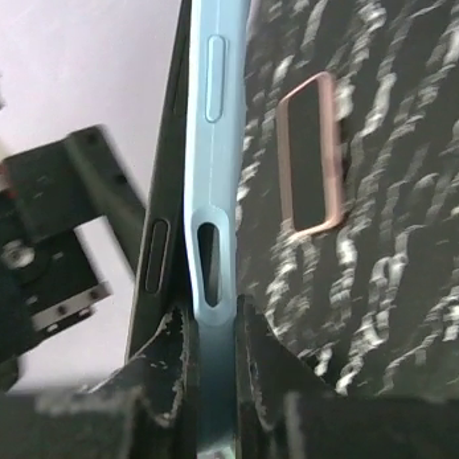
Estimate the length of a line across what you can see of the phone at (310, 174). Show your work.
True size: about 16.1 cm
Edge pixels: (306, 80), (313, 234)
Size in pixels = sqrt((313 - 306)^2 + (234 - 80)^2) = 154 px
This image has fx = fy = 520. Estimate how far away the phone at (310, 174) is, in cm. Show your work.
Depth = focal length * true size / size in pixels = 520 * 16.1 / 154 = 54.4 cm
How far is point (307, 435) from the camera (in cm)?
4.1
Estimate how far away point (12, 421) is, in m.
0.034
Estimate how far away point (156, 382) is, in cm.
8.4
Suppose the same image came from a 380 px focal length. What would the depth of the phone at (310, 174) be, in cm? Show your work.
Depth = focal length * true size / size in pixels = 380 * 16.1 / 154 = 39.7 cm
